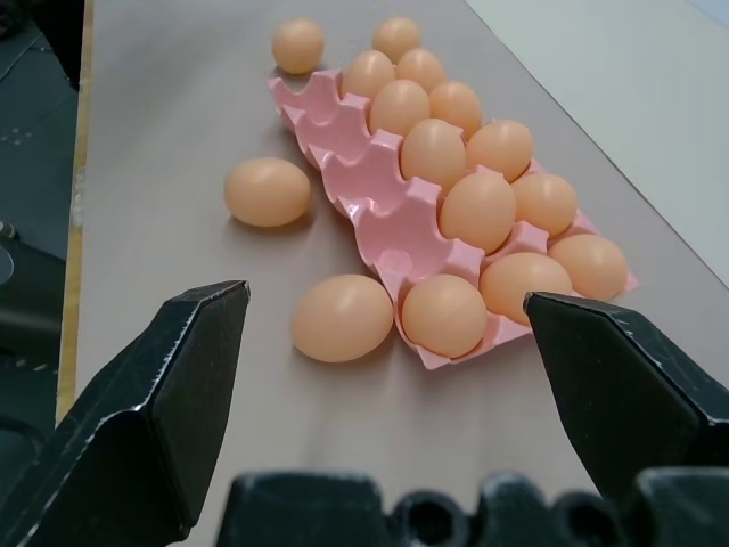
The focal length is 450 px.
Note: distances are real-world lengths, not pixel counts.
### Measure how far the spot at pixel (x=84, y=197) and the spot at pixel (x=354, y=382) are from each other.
19.3 cm

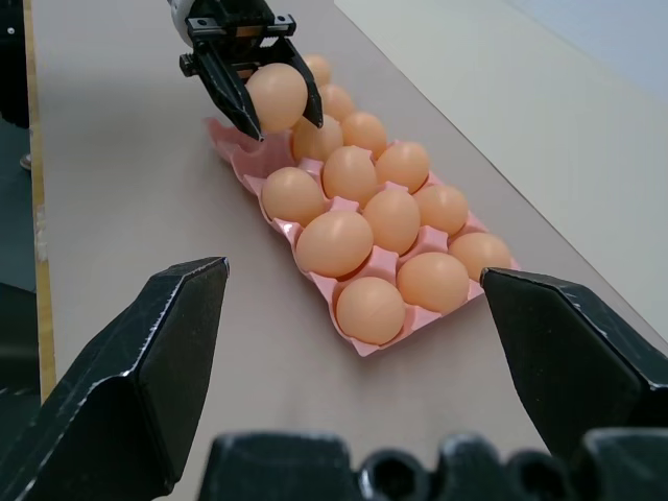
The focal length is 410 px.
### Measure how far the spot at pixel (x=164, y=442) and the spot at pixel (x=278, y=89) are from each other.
24.1 cm

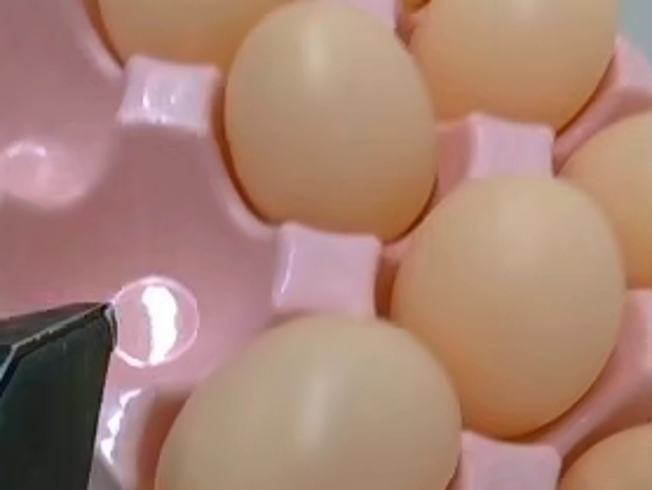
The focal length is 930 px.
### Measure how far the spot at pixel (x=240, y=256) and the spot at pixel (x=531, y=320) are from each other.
5.1 cm

